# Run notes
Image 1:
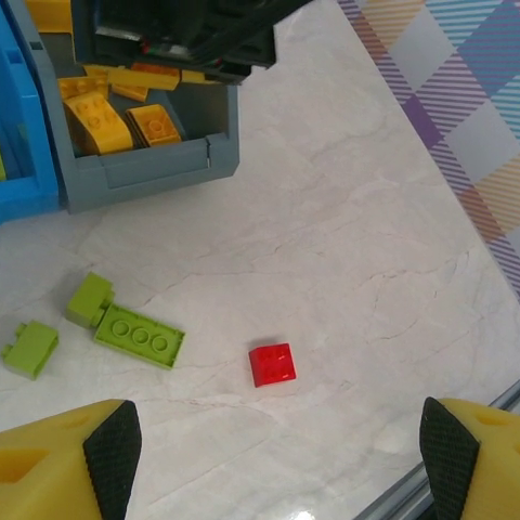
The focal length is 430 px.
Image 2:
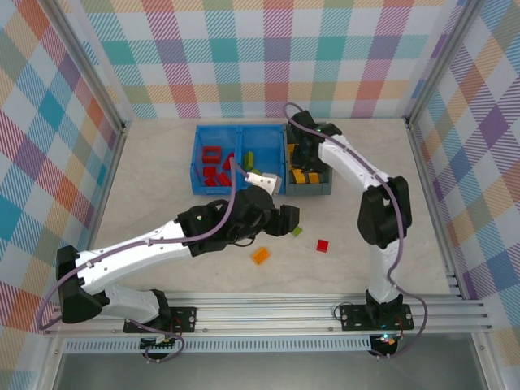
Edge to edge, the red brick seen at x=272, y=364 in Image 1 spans 36mm.
